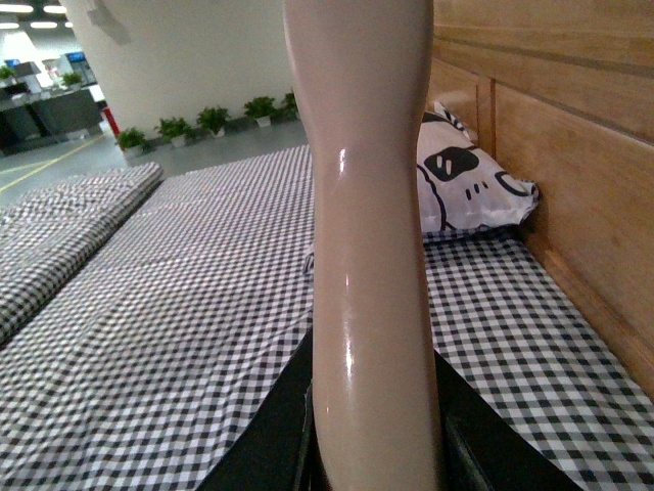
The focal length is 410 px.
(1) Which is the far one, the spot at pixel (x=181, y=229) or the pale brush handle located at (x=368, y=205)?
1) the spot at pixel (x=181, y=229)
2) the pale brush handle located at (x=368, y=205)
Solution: 1
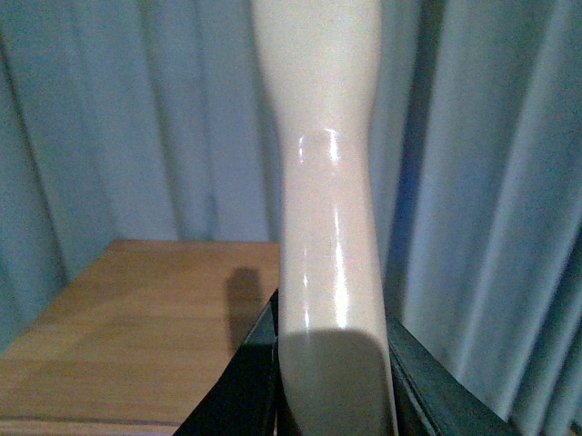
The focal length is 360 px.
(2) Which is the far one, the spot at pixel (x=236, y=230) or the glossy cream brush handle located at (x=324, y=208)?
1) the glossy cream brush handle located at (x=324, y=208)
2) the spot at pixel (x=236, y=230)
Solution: 2
